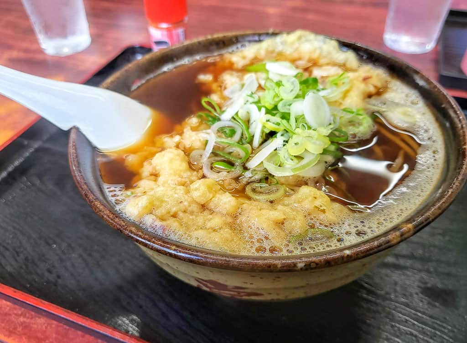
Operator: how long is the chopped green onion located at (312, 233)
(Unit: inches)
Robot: The physical length of the chopped green onion located at (312, 233) comes to roughly 0.7 inches.
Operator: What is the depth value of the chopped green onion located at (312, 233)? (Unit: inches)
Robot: The chopped green onion located at (312, 233) is at a depth of 9.0 inches.
